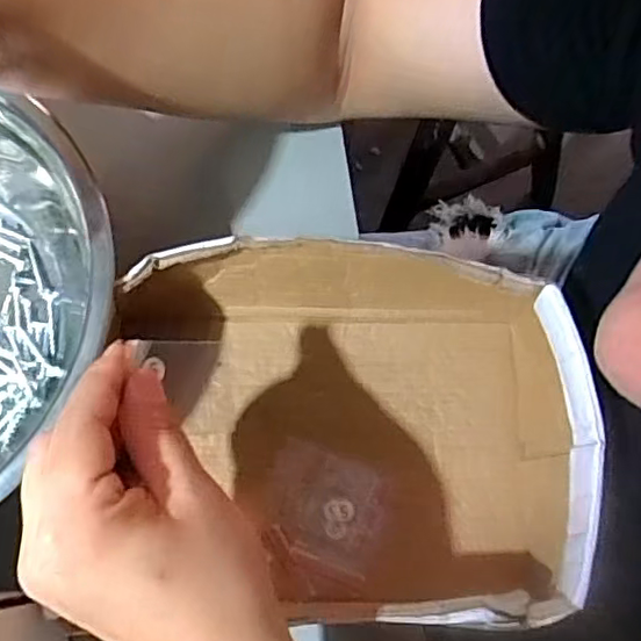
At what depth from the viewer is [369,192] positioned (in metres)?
1.136

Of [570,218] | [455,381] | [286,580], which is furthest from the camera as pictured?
[570,218]

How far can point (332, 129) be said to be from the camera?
40.8 centimetres

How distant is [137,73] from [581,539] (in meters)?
0.285

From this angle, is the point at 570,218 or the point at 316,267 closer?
the point at 316,267

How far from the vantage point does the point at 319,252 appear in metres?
0.337

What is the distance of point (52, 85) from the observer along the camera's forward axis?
299 mm

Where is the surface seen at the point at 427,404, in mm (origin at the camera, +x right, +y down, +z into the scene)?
(58, 45, 365)

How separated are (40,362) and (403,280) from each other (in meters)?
0.198

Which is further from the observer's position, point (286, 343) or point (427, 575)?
point (286, 343)

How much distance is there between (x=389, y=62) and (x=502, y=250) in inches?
10.81

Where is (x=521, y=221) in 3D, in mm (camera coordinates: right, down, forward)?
(181, -89, 617)

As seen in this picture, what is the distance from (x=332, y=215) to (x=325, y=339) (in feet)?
0.249

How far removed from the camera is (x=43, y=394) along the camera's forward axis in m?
0.358

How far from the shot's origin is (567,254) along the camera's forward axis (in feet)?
1.911

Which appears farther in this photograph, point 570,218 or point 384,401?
point 570,218

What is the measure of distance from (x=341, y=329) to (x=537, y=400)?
0.111 m

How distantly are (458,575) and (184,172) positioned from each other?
0.276 metres

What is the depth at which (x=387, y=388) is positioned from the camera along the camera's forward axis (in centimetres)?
36.8

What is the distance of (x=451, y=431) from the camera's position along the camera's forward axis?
14.19 inches

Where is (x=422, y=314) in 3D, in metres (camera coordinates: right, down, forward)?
(0.056, -0.003, 0.374)

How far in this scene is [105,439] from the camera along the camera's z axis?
0.230 meters

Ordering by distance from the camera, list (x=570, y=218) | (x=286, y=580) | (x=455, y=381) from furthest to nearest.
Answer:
(x=570, y=218) > (x=455, y=381) > (x=286, y=580)
